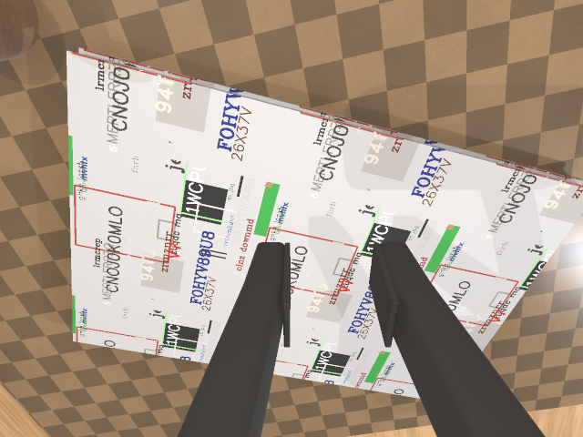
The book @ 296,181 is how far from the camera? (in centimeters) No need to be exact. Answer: I'd say 15 cm.
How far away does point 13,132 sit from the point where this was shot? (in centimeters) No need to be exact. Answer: It's 15 cm away.
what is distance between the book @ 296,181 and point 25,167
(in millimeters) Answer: roughly 109 mm
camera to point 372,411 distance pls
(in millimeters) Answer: Depth: 235 mm.
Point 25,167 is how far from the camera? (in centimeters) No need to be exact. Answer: Roughly 15 cm.
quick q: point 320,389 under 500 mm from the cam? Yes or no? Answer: yes
